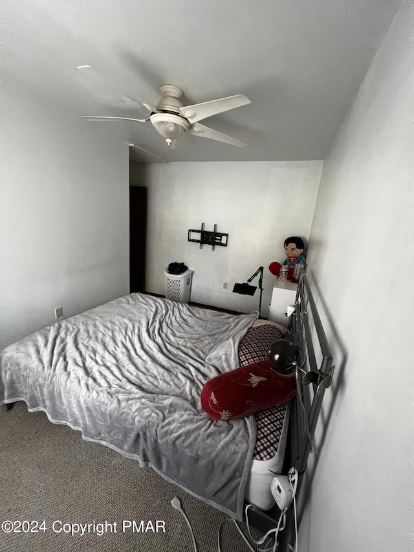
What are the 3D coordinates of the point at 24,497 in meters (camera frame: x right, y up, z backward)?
(-1.01, -1.23, -1.15)

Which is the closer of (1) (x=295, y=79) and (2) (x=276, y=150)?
(1) (x=295, y=79)

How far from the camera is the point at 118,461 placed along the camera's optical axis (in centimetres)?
136

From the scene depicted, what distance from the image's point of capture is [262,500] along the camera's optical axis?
1007 millimetres

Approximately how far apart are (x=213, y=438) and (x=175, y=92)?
2.15 metres

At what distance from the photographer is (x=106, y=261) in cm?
291

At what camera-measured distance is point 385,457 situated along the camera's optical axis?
41 centimetres

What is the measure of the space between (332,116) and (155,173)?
2863 mm

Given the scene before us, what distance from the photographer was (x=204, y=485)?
1084mm

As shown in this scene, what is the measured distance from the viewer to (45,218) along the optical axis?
208 centimetres

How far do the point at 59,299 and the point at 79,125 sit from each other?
1.92m

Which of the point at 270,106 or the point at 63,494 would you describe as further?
the point at 270,106

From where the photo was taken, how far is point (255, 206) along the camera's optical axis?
324 centimetres

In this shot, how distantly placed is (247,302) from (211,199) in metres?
1.85

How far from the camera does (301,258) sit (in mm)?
2801

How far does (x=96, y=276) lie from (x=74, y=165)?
131 centimetres

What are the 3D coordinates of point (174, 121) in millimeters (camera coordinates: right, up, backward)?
(-209, 989, -1326)

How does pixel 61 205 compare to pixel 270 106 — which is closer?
pixel 270 106

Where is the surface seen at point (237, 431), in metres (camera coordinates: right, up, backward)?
(0.16, -0.83, -1.10)

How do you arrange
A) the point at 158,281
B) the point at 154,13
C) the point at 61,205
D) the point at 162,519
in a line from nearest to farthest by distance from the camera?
the point at 154,13, the point at 162,519, the point at 61,205, the point at 158,281

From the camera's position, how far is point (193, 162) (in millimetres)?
3404

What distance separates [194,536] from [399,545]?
4.01 ft

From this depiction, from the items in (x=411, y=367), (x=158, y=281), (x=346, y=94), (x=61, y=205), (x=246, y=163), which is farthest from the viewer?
(x=158, y=281)
